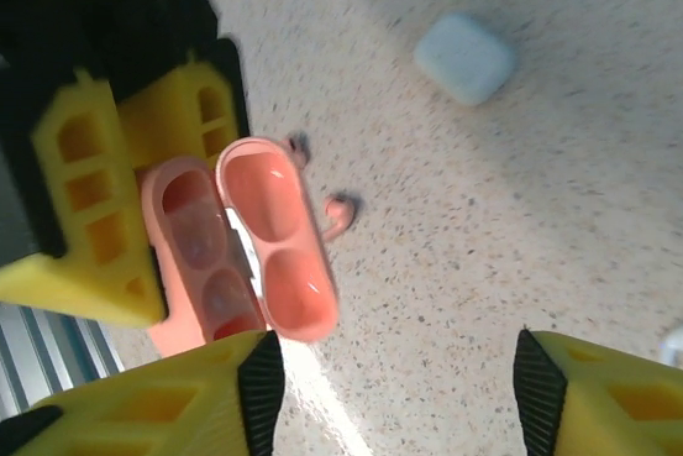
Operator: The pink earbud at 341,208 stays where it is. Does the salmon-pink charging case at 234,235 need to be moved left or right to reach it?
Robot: right
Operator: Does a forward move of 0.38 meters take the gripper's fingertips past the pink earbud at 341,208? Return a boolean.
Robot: True
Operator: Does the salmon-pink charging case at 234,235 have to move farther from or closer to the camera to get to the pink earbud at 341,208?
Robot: farther
